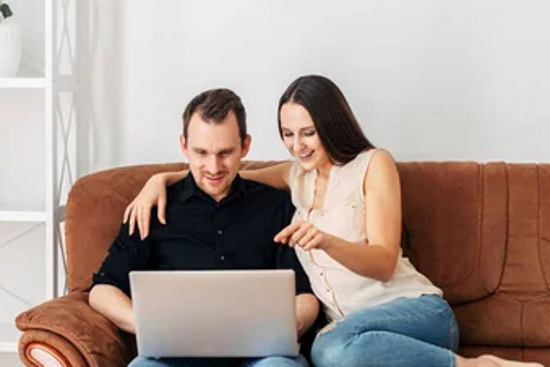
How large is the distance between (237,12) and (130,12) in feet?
1.16

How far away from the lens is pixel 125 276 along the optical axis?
3033 mm

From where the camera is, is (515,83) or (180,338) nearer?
(180,338)

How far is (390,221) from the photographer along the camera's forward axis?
9.76 ft

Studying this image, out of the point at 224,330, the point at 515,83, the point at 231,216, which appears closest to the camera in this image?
the point at 224,330

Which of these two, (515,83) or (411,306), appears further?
(515,83)

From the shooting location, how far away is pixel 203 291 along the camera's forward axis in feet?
8.28

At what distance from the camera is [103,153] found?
12.7 feet

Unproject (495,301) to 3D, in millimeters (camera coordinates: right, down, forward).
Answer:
(602, 321, 3227)

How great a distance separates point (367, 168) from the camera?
3.04 meters

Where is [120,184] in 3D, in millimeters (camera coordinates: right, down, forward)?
(-436, 2, 3334)

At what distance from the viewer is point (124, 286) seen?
3031 millimetres

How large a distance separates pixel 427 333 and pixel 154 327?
723 millimetres

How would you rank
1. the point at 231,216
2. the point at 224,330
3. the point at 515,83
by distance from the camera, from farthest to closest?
the point at 515,83
the point at 231,216
the point at 224,330

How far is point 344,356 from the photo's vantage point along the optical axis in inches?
110

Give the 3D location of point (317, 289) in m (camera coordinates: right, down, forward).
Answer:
(0.11, 0.27, 3.04)

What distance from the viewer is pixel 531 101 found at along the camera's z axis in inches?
143

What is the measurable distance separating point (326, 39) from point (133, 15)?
2.08ft

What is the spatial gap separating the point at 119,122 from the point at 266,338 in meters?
1.40

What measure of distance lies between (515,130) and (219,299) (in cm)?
147

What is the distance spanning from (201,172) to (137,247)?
26 cm

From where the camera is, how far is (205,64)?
3.78 meters
